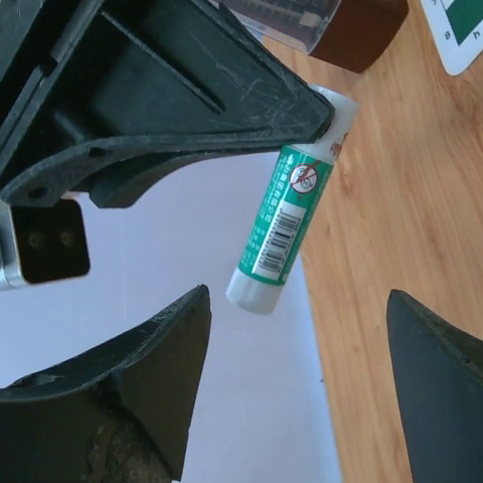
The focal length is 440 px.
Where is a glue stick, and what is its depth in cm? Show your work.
Pixel: (306, 160)
Endpoints: (244, 309), (334, 93)
Size in the image = √((334 − 244)² + (309 − 93)²) = 234 px
True size ≈ 8.0 cm
Distance = focal length × true size ÷ size in the image = 440 × 8.0 ÷ 234 = 15.0 cm
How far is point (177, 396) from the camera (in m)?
0.107
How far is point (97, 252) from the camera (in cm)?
55.2
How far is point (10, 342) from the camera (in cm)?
48.2
